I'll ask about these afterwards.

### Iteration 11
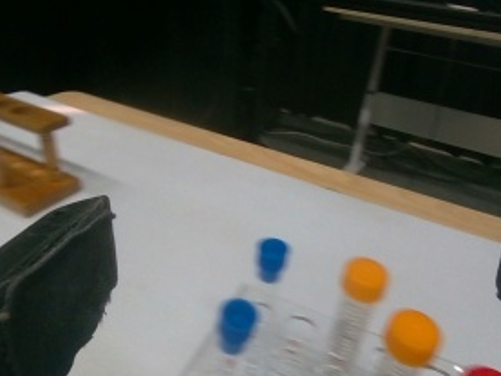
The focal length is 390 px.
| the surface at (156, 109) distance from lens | 169.7 cm |

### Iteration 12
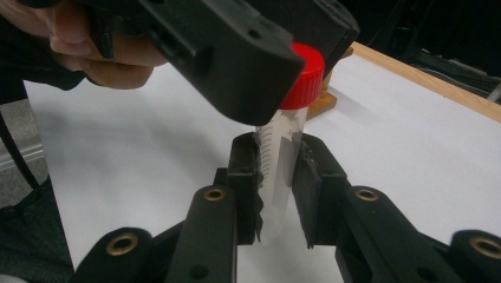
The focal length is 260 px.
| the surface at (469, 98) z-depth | 42.7 cm |

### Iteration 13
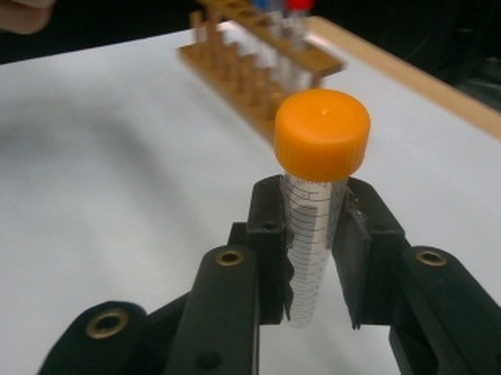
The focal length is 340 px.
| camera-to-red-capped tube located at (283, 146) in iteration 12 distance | 7.8 cm |

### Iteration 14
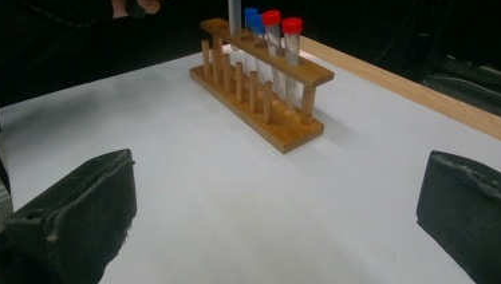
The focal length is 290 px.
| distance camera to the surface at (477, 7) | 168.8 cm |
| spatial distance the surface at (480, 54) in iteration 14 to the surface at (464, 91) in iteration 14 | 35.1 cm |
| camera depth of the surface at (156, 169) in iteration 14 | 32.5 cm |
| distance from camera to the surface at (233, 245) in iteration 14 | 25.3 cm |
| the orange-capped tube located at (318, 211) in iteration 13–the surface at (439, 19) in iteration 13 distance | 158.4 cm |
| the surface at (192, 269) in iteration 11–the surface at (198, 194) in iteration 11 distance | 12.4 cm |
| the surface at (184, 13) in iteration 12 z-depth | 5.8 cm |
